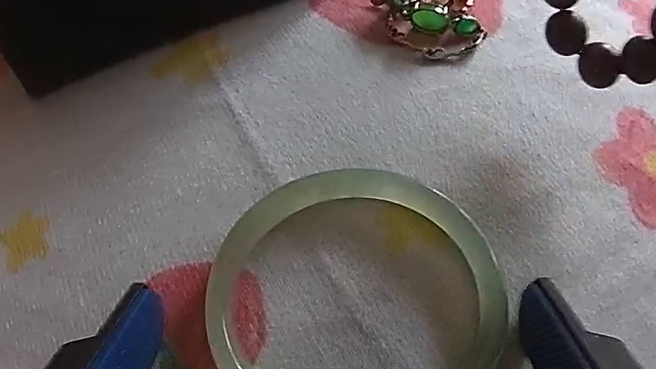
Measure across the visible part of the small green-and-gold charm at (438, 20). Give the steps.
Actual size ≈ 3.1 cm
Endpoints: (386, 24), (475, 18)
Apparent size = √((475 - 386)² + (24 - 18)²) = 89 px
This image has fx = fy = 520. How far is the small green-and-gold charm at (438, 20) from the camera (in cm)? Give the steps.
Depth = focal length × actual size / apparent size = 520 × 3.1 / 89 = 18.1 cm
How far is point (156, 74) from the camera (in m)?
0.166
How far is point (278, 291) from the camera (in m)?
0.123
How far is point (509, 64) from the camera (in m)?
0.167
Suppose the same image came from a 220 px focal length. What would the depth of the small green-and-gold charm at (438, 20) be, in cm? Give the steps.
Depth = focal length × actual size / apparent size = 220 × 3.1 / 89 = 7.7 cm
